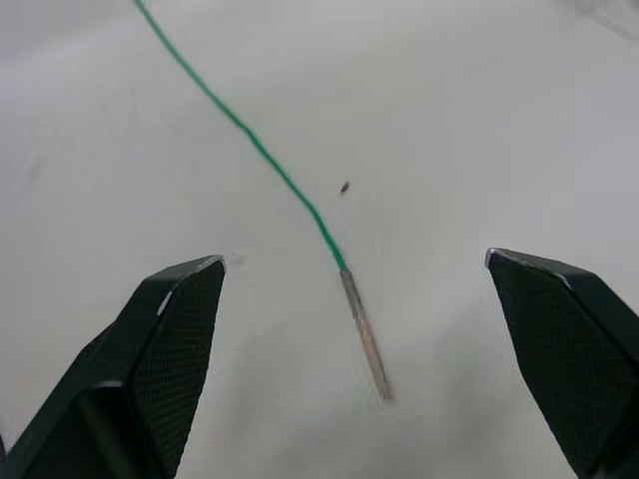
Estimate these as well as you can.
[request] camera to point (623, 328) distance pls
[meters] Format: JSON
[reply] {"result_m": 0.061}
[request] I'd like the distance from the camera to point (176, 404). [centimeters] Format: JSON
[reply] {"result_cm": 6.9}
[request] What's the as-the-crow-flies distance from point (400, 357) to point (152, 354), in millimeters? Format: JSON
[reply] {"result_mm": 94}
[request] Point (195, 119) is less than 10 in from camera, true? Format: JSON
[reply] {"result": true}
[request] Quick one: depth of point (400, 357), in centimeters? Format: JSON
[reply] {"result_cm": 13.4}
